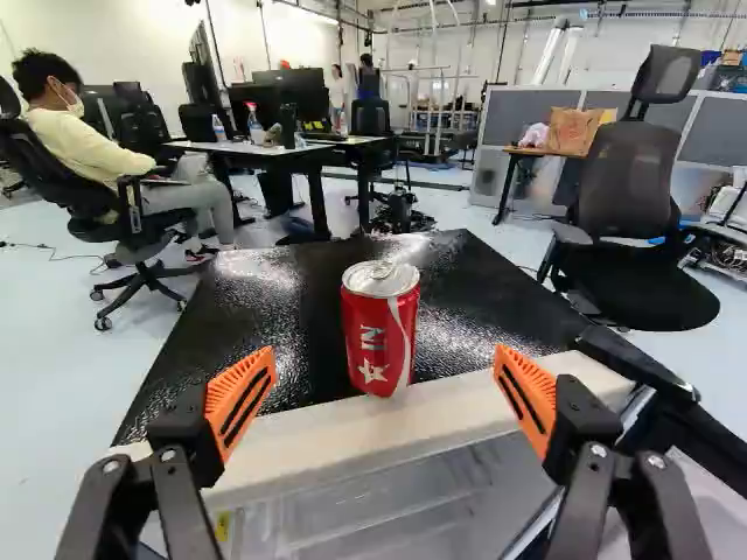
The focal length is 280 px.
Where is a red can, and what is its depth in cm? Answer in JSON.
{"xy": [379, 291], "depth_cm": 18.1}
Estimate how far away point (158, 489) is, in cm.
9.1
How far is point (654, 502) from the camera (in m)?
0.09
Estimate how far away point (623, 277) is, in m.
1.08
